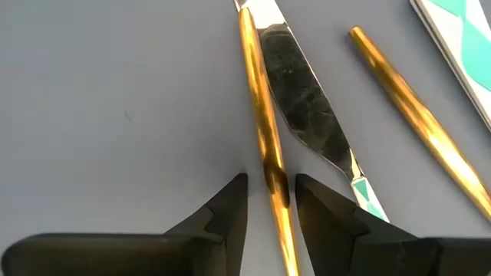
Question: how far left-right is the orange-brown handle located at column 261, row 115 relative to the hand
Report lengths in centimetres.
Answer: 0.5 cm to the left

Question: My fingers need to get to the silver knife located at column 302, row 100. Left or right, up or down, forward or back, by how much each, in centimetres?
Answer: 1.1 cm to the right, then 3.7 cm up, then 0.0 cm back

